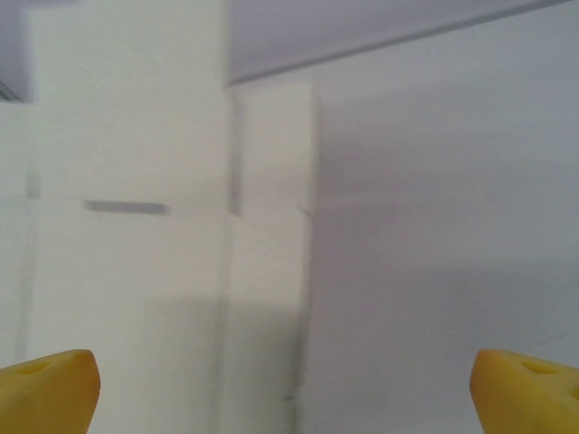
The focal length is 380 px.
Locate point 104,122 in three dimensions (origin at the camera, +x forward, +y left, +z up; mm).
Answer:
(163, 81, 41)

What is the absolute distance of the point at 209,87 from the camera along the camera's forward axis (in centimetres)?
15.4

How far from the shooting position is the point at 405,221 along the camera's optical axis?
0.300m

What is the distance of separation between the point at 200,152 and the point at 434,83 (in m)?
0.316

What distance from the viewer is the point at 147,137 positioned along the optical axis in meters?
0.160

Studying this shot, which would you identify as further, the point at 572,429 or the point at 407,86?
the point at 407,86

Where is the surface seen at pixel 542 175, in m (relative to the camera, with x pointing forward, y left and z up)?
(0.275, -0.185, 0.030)

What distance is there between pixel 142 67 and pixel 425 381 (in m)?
0.228

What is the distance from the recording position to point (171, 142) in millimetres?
158

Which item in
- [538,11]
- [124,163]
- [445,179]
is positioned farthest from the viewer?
[538,11]

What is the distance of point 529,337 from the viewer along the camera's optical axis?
0.217 meters

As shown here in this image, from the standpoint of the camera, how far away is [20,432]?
0.217 feet

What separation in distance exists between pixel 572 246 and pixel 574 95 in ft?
0.476

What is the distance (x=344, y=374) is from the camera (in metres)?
0.248

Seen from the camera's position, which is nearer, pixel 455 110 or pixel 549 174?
pixel 549 174

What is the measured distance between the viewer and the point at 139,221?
160 mm

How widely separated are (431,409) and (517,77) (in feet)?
0.980
